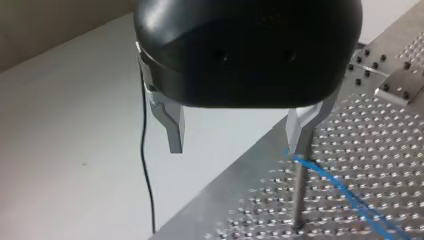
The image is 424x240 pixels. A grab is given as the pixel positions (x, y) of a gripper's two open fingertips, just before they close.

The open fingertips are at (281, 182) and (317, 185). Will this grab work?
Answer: Yes

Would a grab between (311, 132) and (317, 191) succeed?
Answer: No

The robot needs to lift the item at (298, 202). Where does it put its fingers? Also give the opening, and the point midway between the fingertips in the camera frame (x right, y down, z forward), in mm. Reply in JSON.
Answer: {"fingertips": [[282, 187], [314, 189]], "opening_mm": 33, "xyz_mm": [89, 64, 325]}

